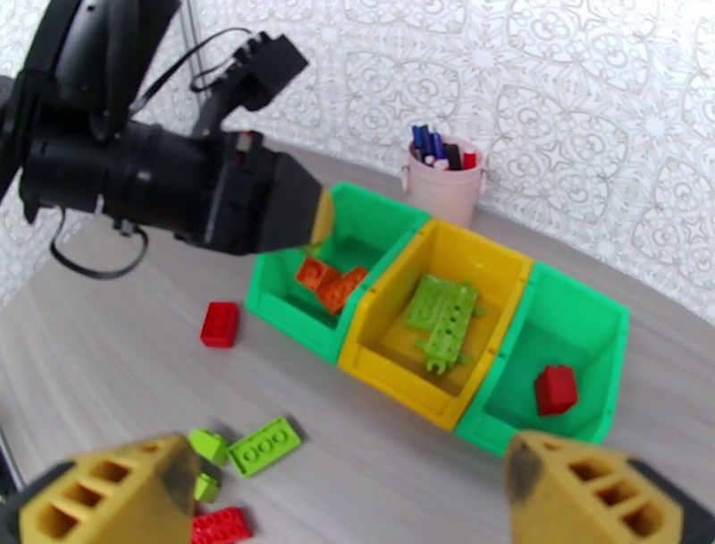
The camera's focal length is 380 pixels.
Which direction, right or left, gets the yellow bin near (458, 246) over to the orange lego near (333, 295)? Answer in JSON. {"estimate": "left"}
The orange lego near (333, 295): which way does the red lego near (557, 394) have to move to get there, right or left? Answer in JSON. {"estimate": "left"}
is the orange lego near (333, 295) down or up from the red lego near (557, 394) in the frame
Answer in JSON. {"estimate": "up"}
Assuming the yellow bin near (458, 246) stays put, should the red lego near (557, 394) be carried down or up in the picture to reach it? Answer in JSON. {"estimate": "up"}
